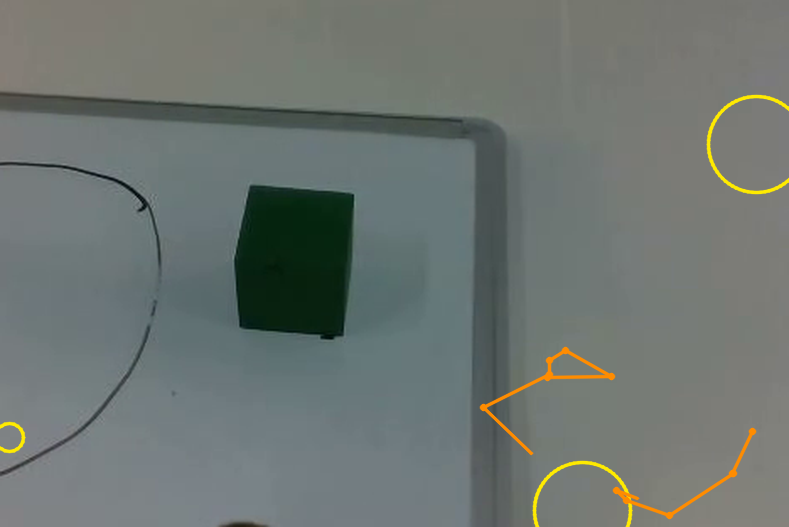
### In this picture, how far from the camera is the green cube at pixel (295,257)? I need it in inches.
Around 17.7 inches

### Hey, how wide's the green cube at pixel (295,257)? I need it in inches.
Around 2.0 inches

